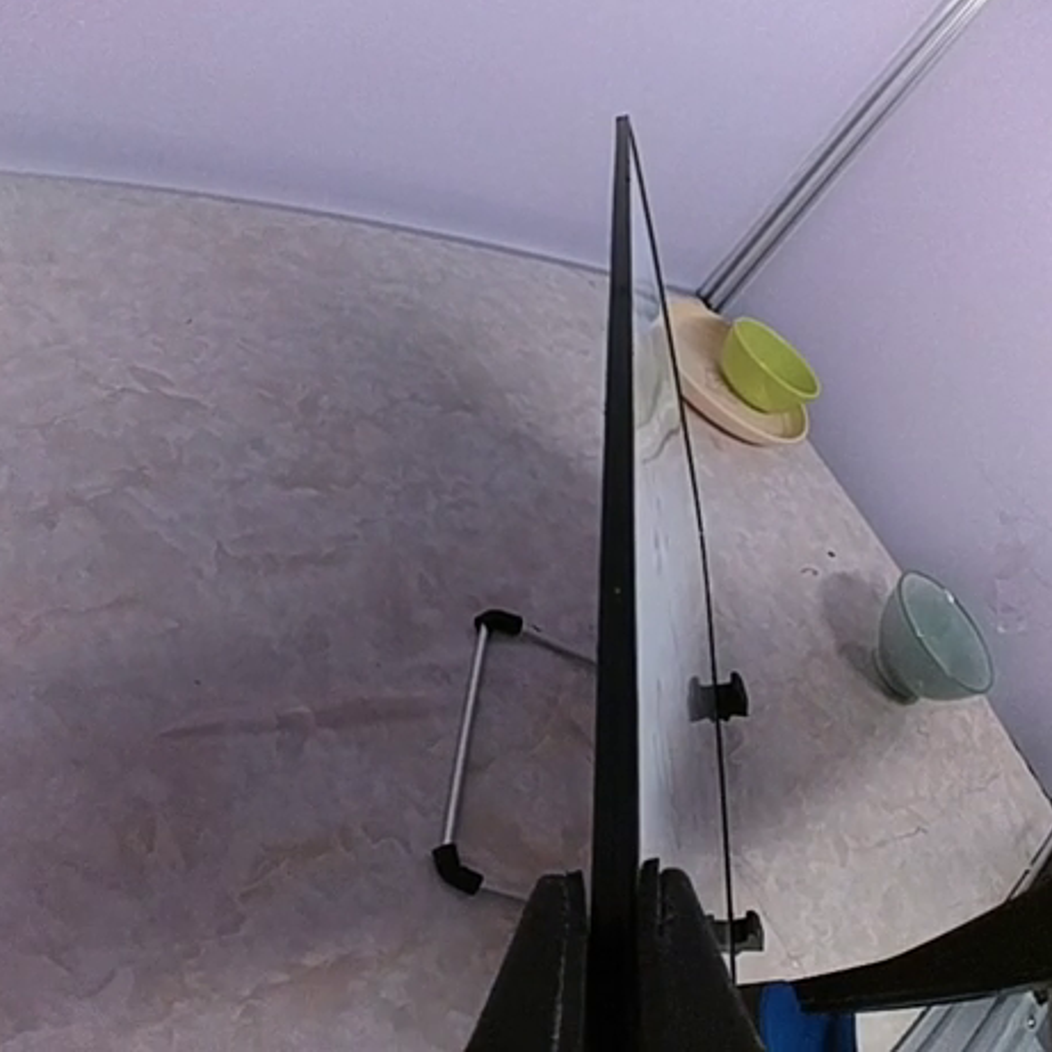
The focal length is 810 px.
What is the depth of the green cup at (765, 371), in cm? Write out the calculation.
True span: about 9.8 cm
Edges: (728, 334), (799, 405)
Span in pixels = sqrt((799 - 728)^2 + (405 - 334)^2) = 100 px
Distance = focal length * true span / span in pixels = 810 * 9.8 / 100 = 79.4 cm
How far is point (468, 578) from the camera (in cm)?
44.2
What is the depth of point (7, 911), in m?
0.202
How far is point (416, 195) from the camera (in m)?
0.674
